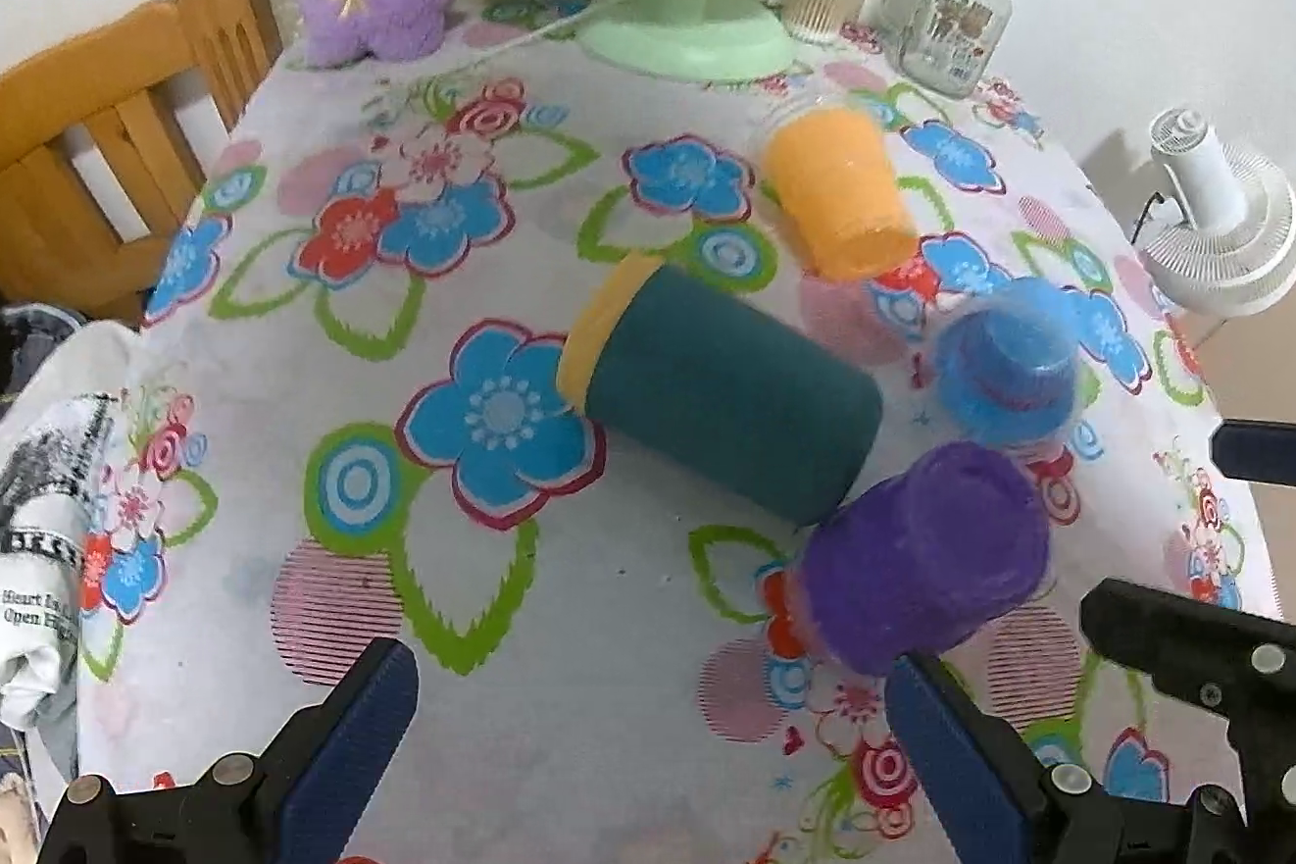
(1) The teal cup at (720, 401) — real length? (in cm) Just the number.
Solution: 11
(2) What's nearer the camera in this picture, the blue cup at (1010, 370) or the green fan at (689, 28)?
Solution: blue cup
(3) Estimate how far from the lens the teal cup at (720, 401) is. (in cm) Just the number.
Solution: 20
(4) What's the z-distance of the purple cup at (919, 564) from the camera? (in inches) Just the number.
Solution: 6
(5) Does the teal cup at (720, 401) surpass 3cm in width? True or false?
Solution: true
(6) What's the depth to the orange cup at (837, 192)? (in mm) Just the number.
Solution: 251
